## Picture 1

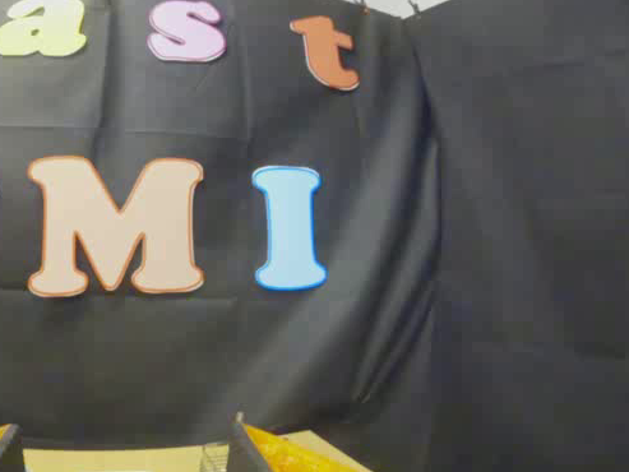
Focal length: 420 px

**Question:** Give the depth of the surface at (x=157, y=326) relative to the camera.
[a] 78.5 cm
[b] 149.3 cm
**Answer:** a

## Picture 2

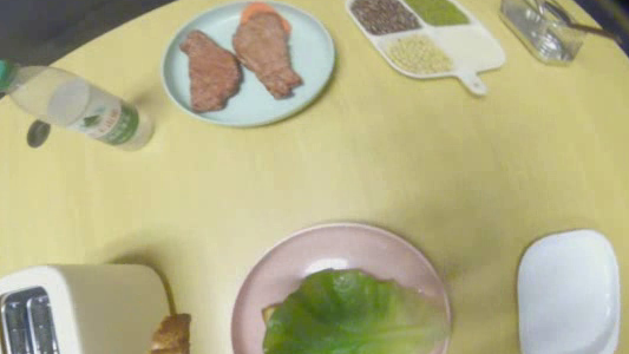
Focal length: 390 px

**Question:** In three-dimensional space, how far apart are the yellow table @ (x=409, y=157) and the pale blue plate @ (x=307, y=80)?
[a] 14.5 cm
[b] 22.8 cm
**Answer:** a

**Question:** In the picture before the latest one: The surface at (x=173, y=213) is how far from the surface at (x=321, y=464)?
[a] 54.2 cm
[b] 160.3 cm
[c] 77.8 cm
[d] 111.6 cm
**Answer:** c

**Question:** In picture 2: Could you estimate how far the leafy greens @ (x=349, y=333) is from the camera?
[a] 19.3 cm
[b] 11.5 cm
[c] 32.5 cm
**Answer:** c

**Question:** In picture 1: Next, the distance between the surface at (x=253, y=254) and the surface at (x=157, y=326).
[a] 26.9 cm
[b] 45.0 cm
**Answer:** a

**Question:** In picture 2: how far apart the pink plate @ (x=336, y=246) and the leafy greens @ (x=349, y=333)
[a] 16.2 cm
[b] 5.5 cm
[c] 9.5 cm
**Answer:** c

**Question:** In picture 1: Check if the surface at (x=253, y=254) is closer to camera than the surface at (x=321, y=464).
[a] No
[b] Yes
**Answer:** a

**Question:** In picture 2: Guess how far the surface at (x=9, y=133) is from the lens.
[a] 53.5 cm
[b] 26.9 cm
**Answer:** a

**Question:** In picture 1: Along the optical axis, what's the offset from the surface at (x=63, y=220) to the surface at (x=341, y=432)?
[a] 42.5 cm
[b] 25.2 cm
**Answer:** b

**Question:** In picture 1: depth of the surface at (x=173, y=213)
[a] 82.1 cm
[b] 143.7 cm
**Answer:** a

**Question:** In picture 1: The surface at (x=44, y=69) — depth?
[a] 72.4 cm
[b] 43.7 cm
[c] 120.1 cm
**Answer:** a

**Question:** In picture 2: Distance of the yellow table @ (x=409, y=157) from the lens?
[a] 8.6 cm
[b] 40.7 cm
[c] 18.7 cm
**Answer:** b

